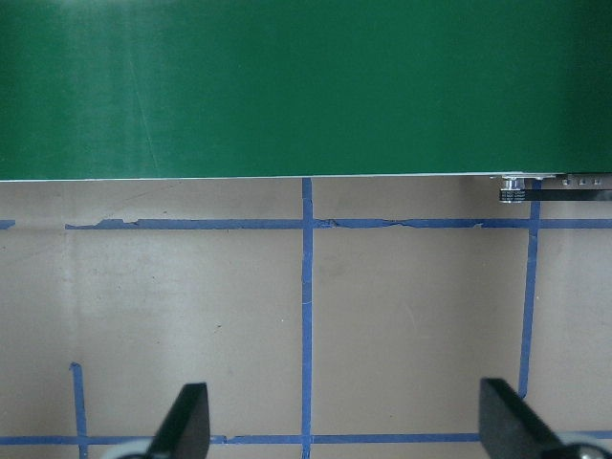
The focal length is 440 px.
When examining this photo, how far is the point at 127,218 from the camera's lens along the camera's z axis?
459 millimetres

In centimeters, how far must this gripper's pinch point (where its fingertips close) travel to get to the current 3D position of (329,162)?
24.9

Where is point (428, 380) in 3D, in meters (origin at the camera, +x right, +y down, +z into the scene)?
(0.133, 0.166, 0.489)

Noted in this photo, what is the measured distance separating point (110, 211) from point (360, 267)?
0.873ft

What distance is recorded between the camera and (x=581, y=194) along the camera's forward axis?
1.324 ft

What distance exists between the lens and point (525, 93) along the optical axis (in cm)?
37.7

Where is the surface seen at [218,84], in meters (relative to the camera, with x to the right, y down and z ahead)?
(-0.075, -0.122, 0.373)

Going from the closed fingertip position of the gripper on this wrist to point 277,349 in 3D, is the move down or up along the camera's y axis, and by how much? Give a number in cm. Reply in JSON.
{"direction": "down", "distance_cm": 7.2}

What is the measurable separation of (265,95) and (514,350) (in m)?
0.376

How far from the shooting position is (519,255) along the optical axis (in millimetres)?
472

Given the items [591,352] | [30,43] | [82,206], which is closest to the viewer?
[30,43]

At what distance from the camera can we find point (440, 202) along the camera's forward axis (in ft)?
1.518

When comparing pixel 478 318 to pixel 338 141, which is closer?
pixel 338 141

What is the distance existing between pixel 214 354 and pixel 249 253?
4.61 inches

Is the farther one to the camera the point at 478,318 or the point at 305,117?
the point at 478,318

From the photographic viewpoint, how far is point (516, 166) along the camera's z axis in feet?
1.257

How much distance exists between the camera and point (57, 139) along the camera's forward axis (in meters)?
0.375

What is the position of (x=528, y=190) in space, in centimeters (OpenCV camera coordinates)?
(20.3, -3.6, 40.9)

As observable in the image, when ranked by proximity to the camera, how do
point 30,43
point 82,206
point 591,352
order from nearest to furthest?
point 30,43 < point 82,206 < point 591,352

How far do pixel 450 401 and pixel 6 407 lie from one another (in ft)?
1.609

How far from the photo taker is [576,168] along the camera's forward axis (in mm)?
384

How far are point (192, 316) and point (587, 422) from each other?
0.458m

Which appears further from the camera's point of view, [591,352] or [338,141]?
[591,352]

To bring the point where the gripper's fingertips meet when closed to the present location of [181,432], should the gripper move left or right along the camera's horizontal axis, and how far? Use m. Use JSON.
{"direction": "left", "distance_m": 0.045}

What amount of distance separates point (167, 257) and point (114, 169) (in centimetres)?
12.0

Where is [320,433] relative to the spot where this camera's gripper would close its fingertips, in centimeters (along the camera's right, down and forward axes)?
(0.3, 17.0, 33.6)

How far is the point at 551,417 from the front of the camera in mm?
498
